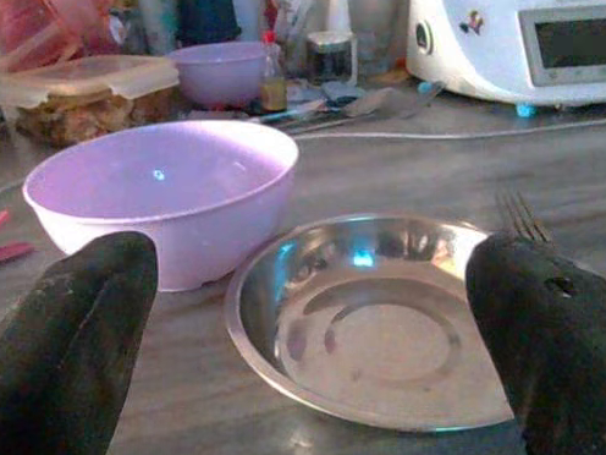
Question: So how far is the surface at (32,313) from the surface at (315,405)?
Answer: About 107mm apart.

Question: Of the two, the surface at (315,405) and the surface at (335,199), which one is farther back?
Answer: The surface at (335,199) lies farther out.

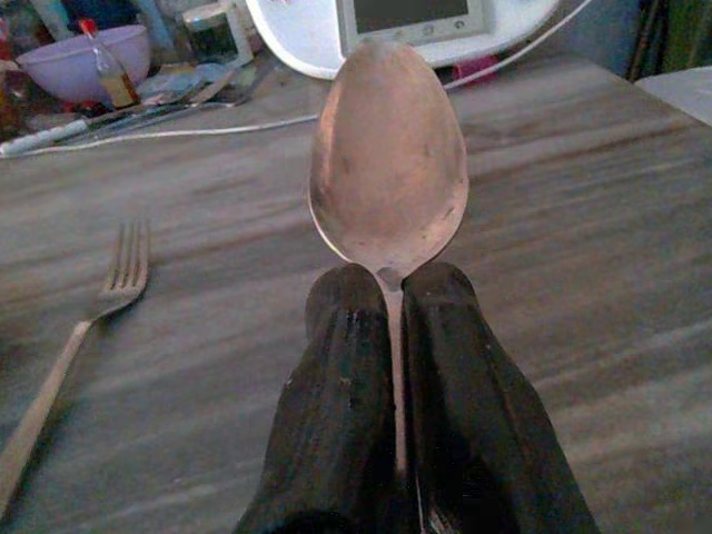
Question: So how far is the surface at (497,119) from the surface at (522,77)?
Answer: About 76mm apart.

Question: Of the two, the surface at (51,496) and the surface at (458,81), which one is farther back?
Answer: The surface at (458,81) lies farther out.

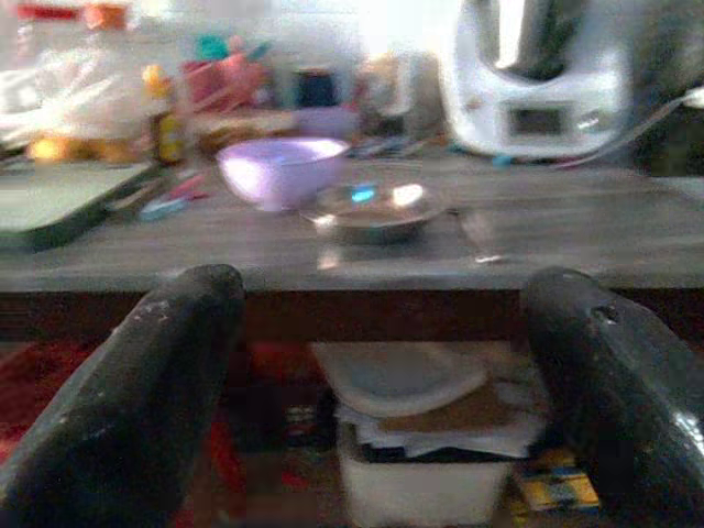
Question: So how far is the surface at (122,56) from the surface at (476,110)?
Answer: About 551mm apart.

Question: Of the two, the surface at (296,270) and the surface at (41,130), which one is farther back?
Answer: The surface at (41,130) lies farther out.

